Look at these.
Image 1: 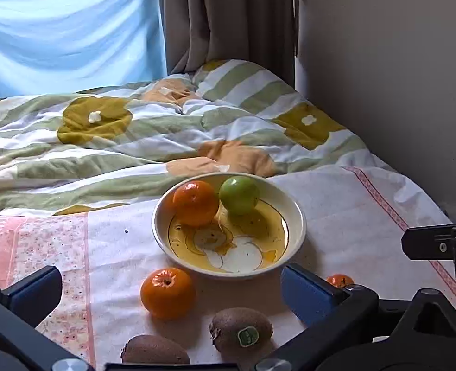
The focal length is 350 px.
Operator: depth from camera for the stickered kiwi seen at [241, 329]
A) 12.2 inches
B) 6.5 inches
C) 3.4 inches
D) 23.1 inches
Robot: A)
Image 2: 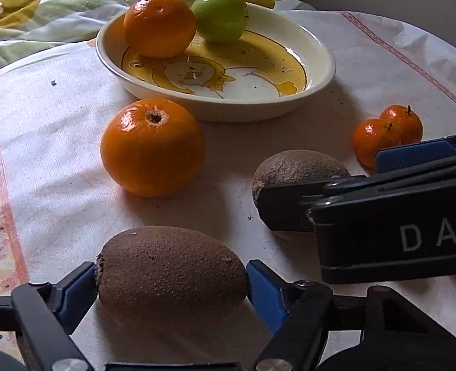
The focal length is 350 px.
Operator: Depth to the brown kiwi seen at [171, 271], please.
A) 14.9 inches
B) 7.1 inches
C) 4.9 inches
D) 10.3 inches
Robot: C)
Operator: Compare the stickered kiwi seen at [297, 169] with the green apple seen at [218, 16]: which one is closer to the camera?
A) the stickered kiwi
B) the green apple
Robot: A)
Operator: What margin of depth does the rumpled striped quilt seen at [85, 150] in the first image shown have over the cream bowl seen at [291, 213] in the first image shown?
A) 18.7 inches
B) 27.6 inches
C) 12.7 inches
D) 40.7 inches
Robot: A)
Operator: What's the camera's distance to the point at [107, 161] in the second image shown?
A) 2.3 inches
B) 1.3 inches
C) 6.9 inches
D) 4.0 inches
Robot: C)
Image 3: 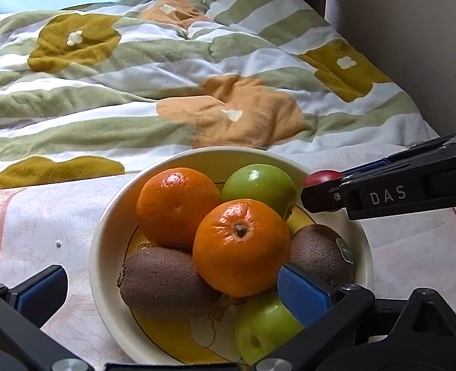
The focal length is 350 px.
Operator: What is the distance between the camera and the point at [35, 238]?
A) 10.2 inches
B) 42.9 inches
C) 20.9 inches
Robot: A)
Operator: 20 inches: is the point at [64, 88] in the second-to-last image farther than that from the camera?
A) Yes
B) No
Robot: B)
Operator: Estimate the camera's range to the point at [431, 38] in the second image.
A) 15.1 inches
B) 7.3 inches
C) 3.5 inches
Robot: A)
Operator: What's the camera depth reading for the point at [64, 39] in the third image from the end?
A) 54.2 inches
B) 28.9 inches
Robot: A)
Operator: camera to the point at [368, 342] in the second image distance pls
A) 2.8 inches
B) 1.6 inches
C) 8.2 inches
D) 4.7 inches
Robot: A)
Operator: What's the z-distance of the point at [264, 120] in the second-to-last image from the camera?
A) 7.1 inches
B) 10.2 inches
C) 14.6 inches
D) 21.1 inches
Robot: B)
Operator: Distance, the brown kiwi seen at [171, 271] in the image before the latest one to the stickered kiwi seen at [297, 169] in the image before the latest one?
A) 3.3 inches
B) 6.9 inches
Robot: A)
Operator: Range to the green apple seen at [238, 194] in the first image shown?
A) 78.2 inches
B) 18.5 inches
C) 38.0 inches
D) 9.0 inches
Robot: B)
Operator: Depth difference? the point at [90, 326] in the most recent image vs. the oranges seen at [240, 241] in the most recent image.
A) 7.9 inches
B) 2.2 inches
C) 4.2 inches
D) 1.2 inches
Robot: D)
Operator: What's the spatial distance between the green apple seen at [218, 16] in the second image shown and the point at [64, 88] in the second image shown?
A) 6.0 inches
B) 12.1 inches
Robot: A)
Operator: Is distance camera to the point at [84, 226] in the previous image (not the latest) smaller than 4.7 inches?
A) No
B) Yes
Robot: A)
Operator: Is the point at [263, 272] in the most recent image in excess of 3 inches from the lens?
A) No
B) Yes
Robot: B)
